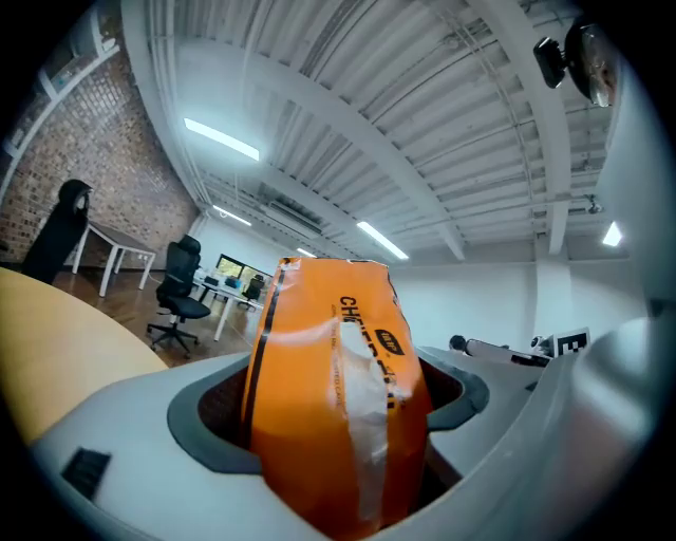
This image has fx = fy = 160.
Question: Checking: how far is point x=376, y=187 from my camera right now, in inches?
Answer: Approx. 90.4 in

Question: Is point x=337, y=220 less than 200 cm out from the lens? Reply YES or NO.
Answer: NO

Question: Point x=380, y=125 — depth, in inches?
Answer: Approx. 52.8 in

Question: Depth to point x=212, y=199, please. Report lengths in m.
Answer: Approx. 3.994 m

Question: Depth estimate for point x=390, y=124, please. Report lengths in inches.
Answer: Approx. 50.8 in

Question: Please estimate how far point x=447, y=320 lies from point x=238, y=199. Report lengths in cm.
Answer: Approx. 543.4 cm

